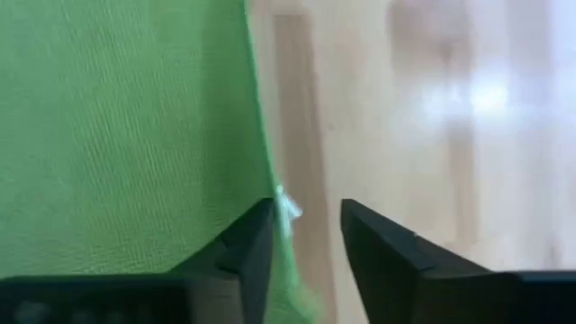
Query: Given 6 inches, is the surface at <111, 197> nearer the camera than that? Write 1 for yes and 0 for no.
Result: 1
Query: How far apart are the surface at <228, 199> and the surface at <464, 142> in real space, point to point, in inches? Round it.
Result: 6 inches
Query: I need the actual distance from the surface at <478, 232> to the surface at <248, 198>, not the on-screen one. (in inches) Round it.
Result: 6 inches
Query: Pick the farther one: the surface at <490, 184> or the surface at <228, 199>.
Result: the surface at <490, 184>
Query: Along the viewing direction, how far away is the surface at <248, 198>, in inches? Round it.
Result: 5 inches
Query: Has the surface at <468, 248> got more than 12 inches of space between it and the camera? Write 1 for yes and 0 for no.
Result: 0
Query: Find the distance between the surface at <464, 142> and the camera. (in inches) Round it.
Result: 7 inches
